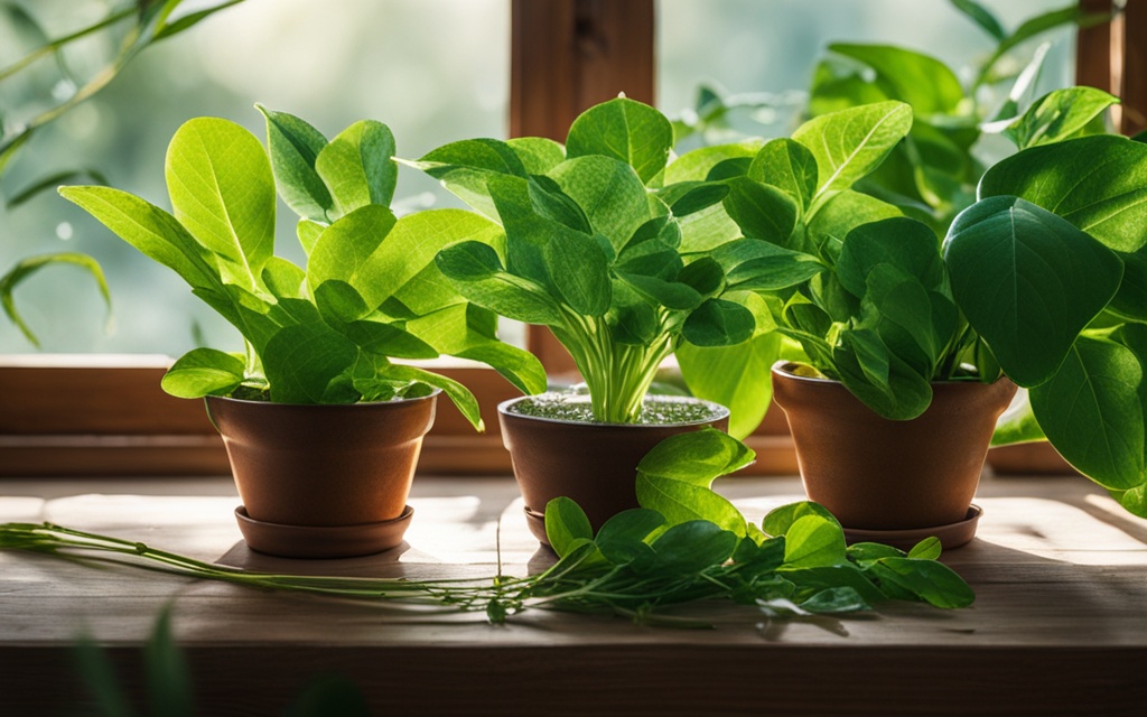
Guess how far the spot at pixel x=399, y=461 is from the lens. ~86.1 centimetres
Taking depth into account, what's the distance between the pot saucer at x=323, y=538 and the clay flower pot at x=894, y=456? ~30.6 centimetres
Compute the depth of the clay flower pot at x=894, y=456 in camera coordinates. ~85.1 centimetres
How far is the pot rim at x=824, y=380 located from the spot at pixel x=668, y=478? ~11.4 centimetres
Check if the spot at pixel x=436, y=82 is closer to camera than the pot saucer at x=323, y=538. No
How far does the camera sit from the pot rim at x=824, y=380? ~86.0 centimetres
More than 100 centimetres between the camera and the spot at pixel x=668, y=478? No
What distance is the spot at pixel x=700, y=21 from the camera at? ~118.3 centimetres
